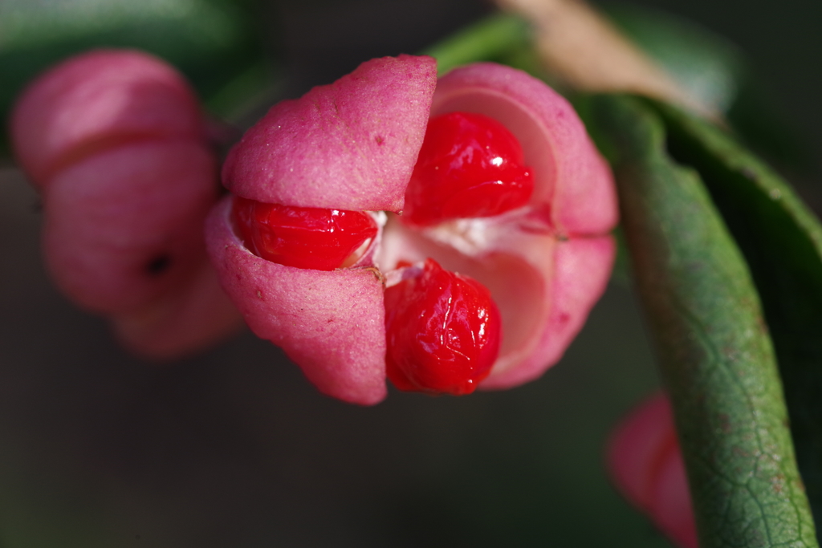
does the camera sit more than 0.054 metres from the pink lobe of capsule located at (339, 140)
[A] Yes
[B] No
B
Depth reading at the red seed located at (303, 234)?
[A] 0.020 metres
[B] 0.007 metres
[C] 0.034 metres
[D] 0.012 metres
C
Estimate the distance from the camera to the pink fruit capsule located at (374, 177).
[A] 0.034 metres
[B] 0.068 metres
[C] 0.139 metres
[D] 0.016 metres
A
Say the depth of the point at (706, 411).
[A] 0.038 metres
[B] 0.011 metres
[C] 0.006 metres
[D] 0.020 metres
A
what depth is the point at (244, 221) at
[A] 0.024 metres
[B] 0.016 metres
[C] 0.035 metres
C
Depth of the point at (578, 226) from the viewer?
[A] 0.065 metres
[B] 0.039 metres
B
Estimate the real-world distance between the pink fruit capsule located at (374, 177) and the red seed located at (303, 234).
0.003 metres
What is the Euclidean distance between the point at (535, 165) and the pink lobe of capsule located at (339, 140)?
0.008 metres
